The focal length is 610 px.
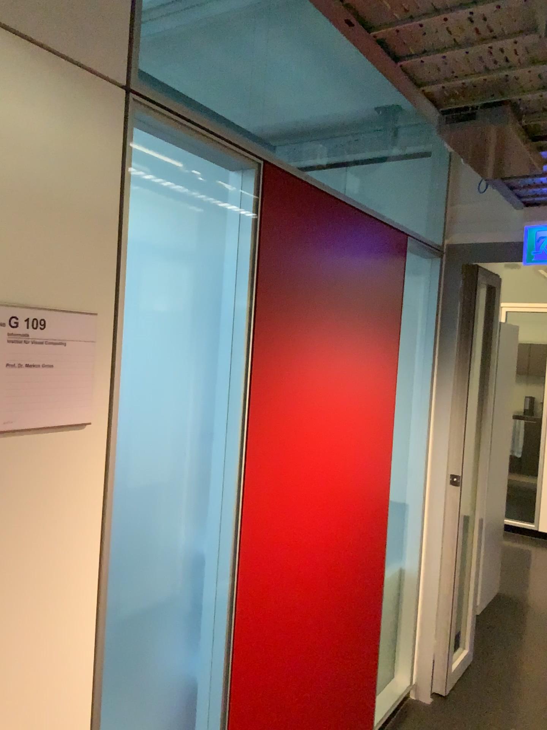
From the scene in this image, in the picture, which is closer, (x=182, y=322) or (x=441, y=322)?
(x=182, y=322)

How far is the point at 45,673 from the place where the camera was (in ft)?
3.66

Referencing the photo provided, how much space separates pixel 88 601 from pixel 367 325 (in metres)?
1.38

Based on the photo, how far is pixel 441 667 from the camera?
2984 mm

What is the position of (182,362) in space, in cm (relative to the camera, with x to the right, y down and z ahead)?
(-23, 1, 155)

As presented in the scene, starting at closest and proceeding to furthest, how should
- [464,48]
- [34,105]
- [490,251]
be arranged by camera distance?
[34,105] < [464,48] < [490,251]

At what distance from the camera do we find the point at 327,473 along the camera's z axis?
79.5 inches

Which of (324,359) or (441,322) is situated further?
(441,322)

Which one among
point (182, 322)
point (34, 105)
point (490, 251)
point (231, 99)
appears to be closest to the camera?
point (34, 105)

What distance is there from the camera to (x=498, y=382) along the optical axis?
155 inches

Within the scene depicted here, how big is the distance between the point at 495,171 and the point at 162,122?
105cm

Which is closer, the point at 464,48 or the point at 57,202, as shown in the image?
the point at 57,202

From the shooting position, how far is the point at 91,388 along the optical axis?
116cm

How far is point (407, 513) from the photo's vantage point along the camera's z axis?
2908mm

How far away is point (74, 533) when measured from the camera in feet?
3.78

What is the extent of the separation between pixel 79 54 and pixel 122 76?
0.10m

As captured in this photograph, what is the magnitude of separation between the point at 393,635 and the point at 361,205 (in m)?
2.04

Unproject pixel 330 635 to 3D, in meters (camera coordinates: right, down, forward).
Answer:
(0.20, 0.98, 2.13)

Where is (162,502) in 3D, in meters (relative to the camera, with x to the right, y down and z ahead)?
(-0.27, 0.36, 1.50)

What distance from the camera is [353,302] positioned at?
6.88 feet

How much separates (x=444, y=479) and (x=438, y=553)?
1.18ft

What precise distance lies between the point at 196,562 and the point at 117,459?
1.48 ft

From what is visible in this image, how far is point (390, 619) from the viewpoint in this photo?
108 inches
